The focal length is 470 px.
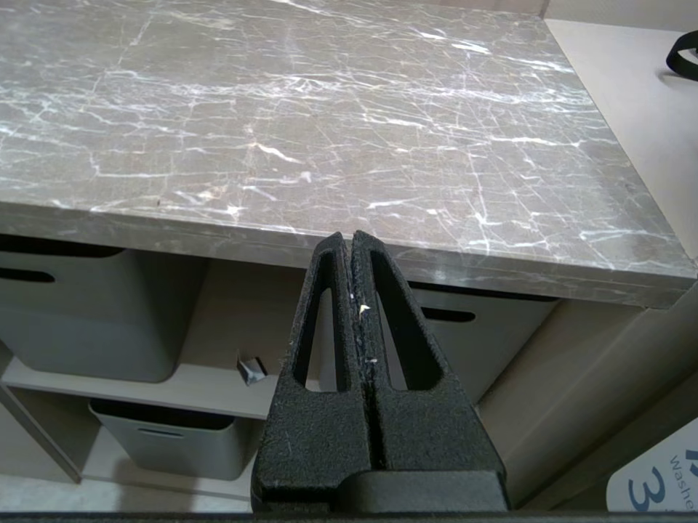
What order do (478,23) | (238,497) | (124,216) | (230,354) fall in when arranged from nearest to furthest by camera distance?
(124,216), (478,23), (230,354), (238,497)

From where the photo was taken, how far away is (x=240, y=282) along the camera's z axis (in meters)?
0.840

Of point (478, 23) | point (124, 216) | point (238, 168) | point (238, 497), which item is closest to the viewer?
point (124, 216)

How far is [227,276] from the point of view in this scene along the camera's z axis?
0.844 metres

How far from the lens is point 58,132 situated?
0.389 meters

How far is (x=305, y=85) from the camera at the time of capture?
487mm

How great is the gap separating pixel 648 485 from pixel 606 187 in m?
0.233

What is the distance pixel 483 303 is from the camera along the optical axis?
48.8 centimetres

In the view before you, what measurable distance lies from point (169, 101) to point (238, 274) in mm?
447

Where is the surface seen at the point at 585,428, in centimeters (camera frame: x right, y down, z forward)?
(24.9, 17.6, 51.8)

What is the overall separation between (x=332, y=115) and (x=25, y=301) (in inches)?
16.22

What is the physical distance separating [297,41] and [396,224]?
12.90 inches

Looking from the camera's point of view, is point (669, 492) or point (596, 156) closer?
point (669, 492)

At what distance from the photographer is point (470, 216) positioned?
0.369 m

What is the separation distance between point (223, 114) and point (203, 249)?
0.152 meters

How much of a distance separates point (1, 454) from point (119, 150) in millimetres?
821

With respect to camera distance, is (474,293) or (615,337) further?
(474,293)

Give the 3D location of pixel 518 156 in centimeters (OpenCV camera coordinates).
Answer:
(14.9, -9.4, 43.4)

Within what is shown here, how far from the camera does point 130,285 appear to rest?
50.4 centimetres

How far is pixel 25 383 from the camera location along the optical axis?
2.169 feet

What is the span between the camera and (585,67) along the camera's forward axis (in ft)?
1.915

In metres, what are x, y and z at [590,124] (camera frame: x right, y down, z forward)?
(0.237, -0.136, 0.487)

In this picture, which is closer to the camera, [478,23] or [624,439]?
[624,439]
